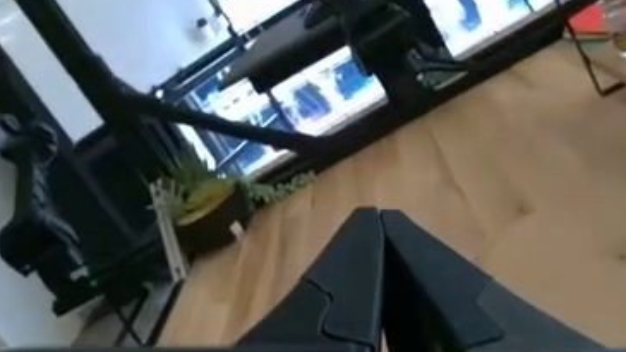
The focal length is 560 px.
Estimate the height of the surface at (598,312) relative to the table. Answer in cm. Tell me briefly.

Measured up from the table, the surface at (598,312) is at 0.0 centimeters.

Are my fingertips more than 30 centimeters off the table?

No.

